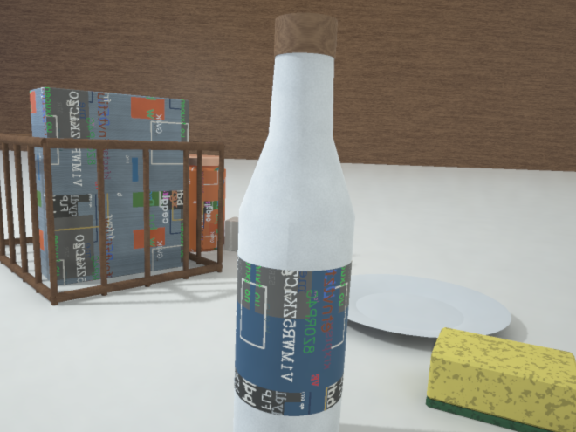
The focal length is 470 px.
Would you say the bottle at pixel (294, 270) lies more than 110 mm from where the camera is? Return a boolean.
True
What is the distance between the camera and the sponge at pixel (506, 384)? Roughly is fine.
296 mm
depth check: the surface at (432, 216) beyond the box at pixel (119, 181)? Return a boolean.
True
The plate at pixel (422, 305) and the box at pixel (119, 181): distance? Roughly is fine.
377 mm
